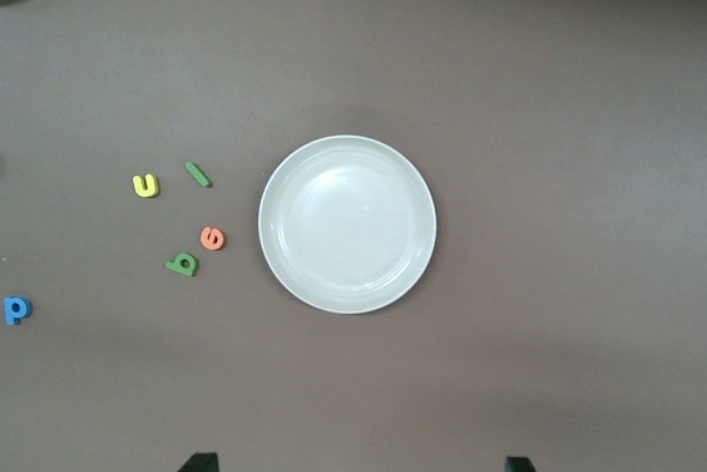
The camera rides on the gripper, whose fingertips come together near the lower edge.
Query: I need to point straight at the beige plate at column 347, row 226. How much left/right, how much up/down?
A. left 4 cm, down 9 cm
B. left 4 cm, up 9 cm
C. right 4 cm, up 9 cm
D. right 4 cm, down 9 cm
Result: B. left 4 cm, up 9 cm
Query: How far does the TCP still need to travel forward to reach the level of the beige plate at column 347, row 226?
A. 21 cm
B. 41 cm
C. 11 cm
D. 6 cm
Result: B. 41 cm
